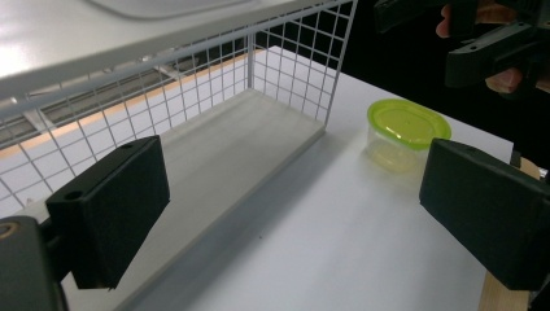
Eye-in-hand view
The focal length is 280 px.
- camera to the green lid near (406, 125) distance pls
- Looks like 35.2 centimetres.
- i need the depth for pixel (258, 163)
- Around 34.8 centimetres.
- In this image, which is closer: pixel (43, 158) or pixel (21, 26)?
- Pixel (21, 26) is closer to the camera.
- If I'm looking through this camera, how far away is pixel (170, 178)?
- Around 32.0 centimetres.
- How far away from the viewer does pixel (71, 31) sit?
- 14.1 centimetres or so.
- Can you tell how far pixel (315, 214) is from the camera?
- Close to 31.8 centimetres.
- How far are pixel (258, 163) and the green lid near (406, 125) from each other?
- Roughly 19.2 centimetres.
